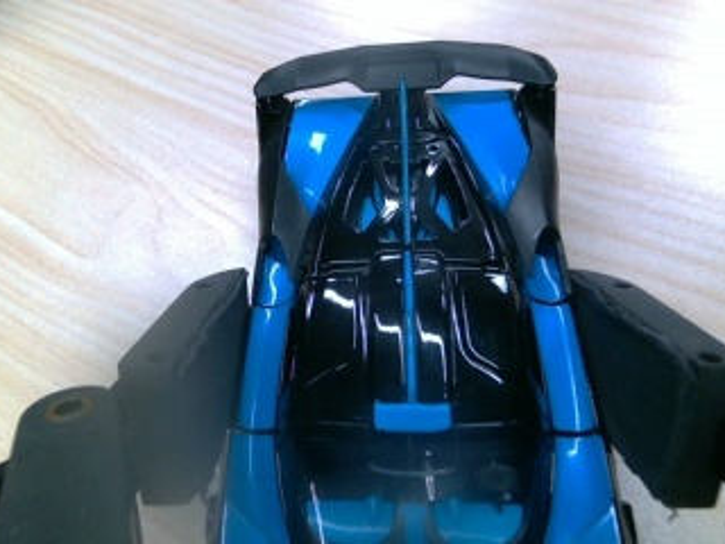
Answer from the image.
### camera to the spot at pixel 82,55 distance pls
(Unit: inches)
7 in.

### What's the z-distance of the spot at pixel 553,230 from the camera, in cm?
9 cm.

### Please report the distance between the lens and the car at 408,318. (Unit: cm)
8 cm.

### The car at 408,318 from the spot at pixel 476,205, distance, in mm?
24 mm.

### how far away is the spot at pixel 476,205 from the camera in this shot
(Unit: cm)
8 cm.

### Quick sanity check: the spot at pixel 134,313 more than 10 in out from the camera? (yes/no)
No.

